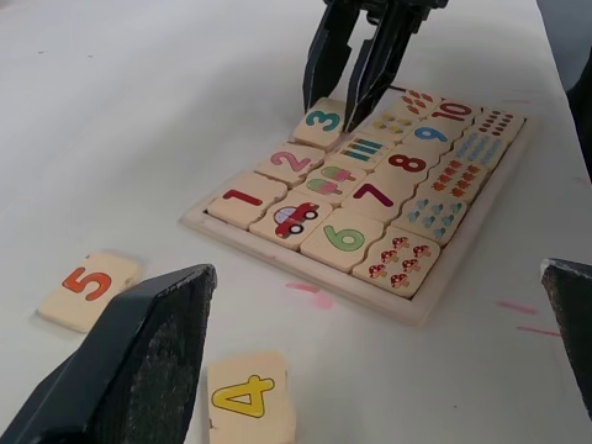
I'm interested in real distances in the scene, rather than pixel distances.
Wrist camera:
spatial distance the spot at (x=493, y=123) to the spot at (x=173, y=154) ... 211 millimetres.
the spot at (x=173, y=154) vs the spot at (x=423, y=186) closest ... The spot at (x=423, y=186).
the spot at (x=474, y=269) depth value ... 220 millimetres.
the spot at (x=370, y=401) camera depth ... 172 millimetres.
